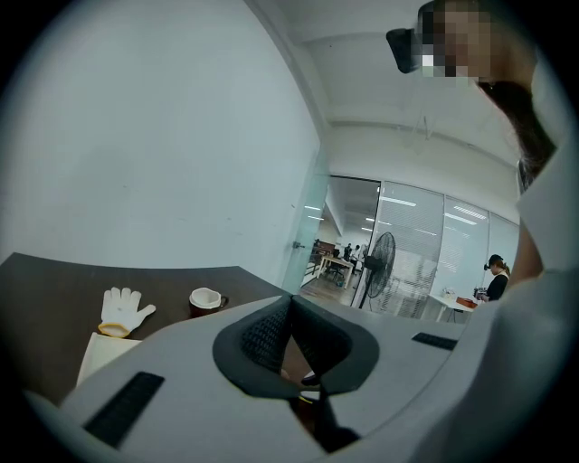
When point (212, 188) and point (336, 216) are compared by camera distance, the farther is point (336, 216).
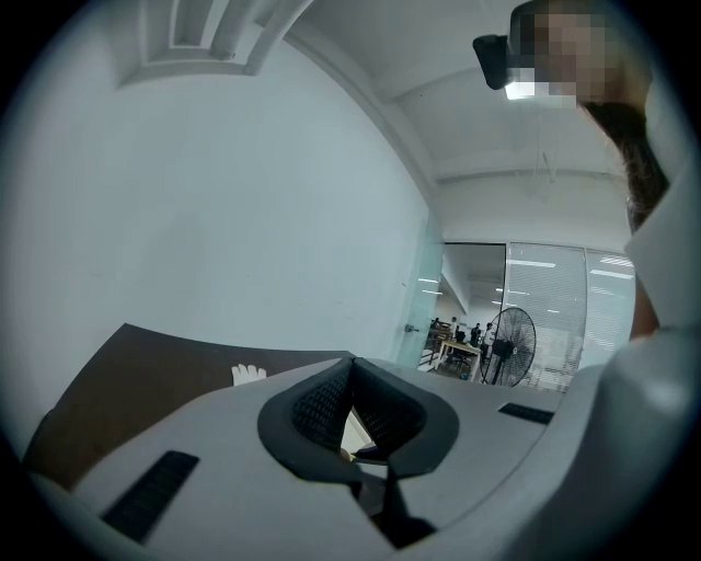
When point (473, 322) and point (310, 285) are compared by camera distance, the farther is point (473, 322).
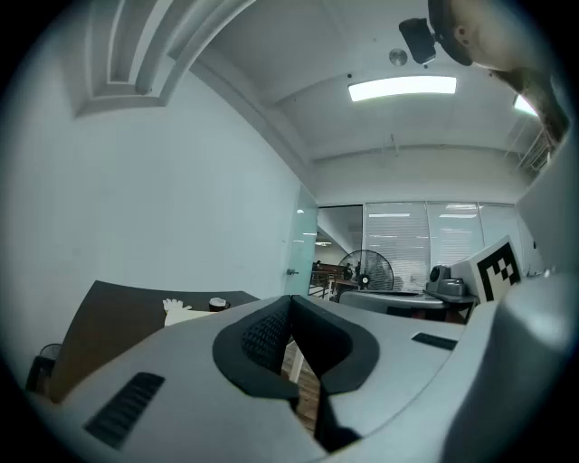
When point (317, 257) and point (389, 211) are compared by camera distance, the farther is point (317, 257).
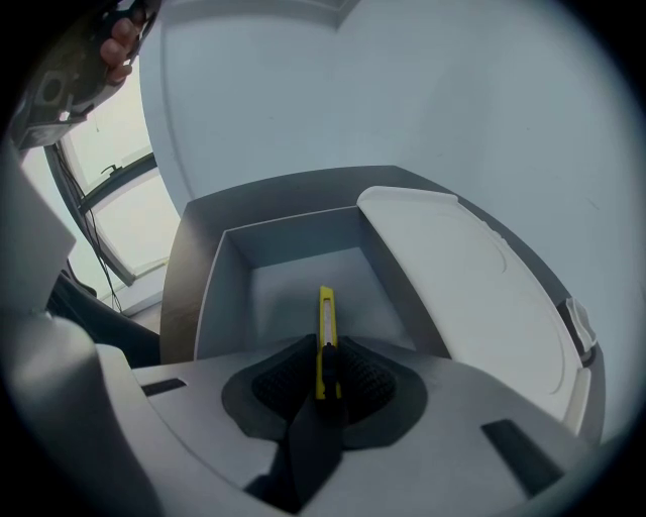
When point (393, 179) and point (446, 307) are compared by camera distance, the farther is point (393, 179).
